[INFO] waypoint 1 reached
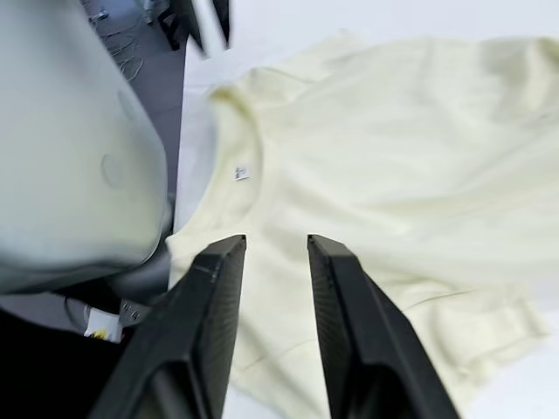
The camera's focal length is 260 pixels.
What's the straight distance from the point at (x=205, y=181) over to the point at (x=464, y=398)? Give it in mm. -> 256 millimeters
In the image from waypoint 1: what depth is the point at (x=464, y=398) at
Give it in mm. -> 146 millimeters
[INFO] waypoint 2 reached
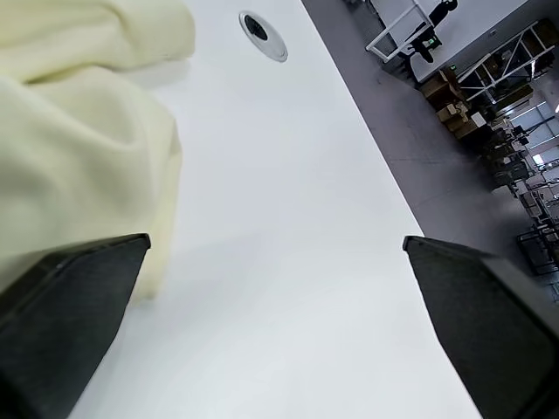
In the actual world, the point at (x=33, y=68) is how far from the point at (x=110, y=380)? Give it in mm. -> 126 millimeters
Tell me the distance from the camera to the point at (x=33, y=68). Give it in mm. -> 106 millimeters
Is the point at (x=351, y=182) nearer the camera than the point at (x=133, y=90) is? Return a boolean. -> false
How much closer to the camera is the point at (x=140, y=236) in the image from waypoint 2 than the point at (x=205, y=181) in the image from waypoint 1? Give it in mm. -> 176 millimeters
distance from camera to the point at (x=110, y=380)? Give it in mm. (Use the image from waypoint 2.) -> 90 millimeters
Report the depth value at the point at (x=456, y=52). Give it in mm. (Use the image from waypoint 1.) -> 279 millimeters
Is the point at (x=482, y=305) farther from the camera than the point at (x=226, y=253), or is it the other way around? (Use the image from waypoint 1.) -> the point at (x=482, y=305)
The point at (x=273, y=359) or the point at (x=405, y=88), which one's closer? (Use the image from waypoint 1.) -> the point at (x=273, y=359)
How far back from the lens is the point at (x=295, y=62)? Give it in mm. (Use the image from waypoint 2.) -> 288 millimeters
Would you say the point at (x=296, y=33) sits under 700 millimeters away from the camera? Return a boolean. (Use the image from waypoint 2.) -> true
